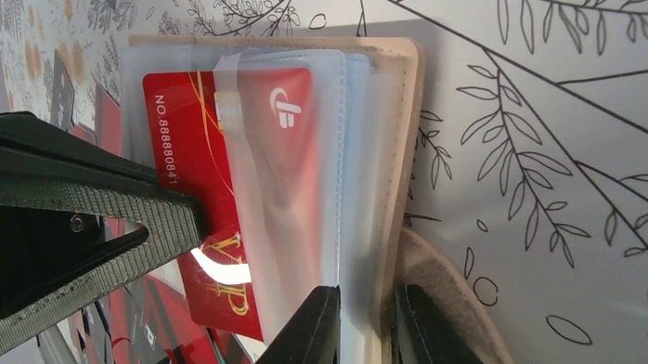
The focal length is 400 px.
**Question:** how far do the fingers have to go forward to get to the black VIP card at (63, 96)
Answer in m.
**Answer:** 0.23 m

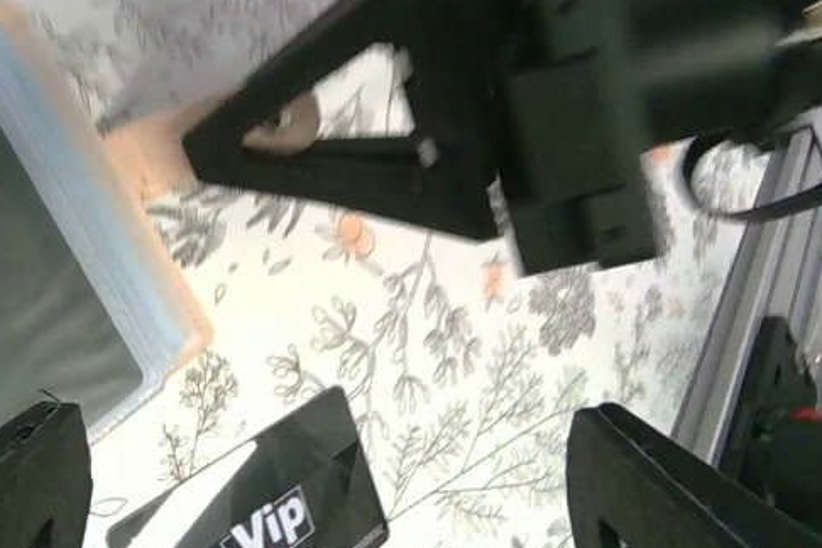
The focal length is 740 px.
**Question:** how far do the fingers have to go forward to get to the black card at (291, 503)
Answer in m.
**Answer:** 0.08 m

